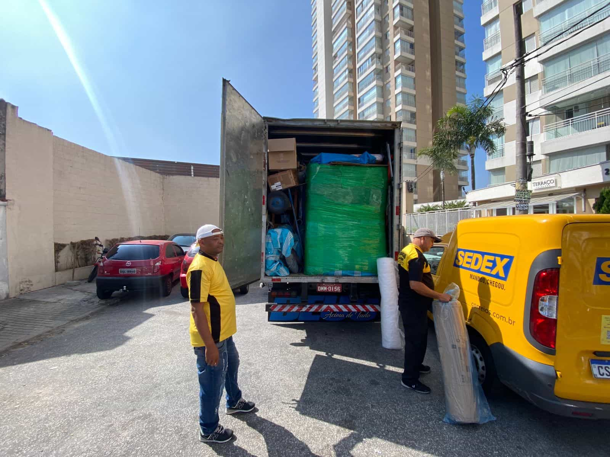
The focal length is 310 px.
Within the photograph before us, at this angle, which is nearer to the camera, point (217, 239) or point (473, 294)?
point (217, 239)

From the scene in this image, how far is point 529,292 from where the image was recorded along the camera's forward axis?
234 centimetres

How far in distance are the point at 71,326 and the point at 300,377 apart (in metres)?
4.75

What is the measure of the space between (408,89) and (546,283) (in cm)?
4098

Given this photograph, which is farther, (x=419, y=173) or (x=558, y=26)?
(x=419, y=173)

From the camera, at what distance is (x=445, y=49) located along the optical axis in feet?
134

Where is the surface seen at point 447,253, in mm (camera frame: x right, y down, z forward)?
(1799, 320, 3947)

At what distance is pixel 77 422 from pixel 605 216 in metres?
4.62

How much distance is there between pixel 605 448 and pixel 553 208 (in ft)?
56.4

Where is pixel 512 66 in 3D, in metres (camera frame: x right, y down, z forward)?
(5.32, -4.15, 8.00)

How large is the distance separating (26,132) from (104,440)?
9.02 meters

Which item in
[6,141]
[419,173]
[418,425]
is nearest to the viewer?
[418,425]

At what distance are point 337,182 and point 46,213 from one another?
8.76 meters

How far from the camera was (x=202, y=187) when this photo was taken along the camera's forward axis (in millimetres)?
17141

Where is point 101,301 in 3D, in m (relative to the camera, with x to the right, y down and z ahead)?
(-4.82, 1.74, 7.41)

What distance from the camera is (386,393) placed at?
125 inches

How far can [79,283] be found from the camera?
9242mm

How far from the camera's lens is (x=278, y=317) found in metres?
4.29

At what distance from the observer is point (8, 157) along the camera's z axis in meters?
7.58

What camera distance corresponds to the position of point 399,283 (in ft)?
11.3

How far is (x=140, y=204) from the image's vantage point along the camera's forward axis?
13.9 meters

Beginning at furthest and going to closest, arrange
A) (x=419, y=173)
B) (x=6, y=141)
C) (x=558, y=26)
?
1. (x=419, y=173)
2. (x=558, y=26)
3. (x=6, y=141)
